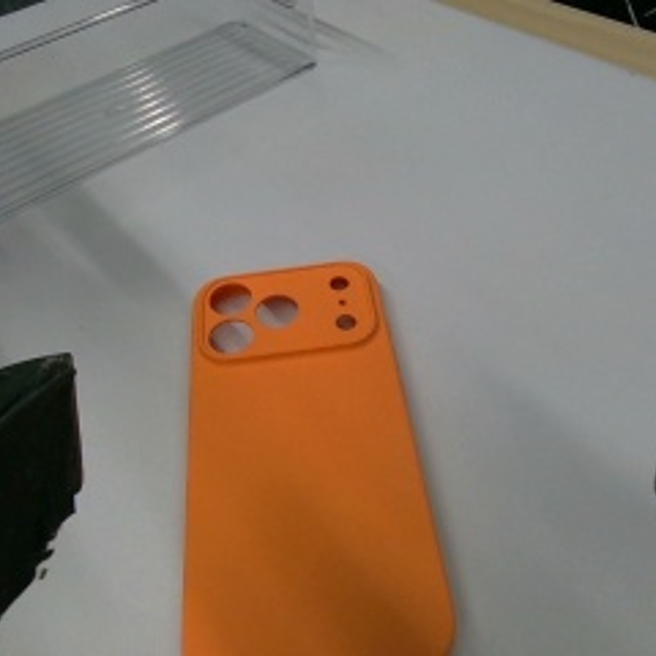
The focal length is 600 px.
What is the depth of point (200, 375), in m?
0.21
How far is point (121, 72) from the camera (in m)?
0.39
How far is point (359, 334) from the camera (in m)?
0.22
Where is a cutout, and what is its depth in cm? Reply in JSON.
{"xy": [277, 307], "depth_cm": 23.4}
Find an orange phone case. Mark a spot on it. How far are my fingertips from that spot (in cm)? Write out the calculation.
Where the fingertips would meet: at (356, 373), depth ~ 11.2 cm
Orange phone case: at (315, 572), depth ~ 16.9 cm
Forward = object depth - fingertip depth = 16.9 - 11.2 = 5.7 cm
Right of the fingertips ~ -0.7 cm
Down from the fingertips ~ 6.1 cm
Total distance = sqrt(forward**2 + right**2 + down**2) = sqrt(5.7**2 + (-0.7)**2 + 6.1**2) = 8.4 cm
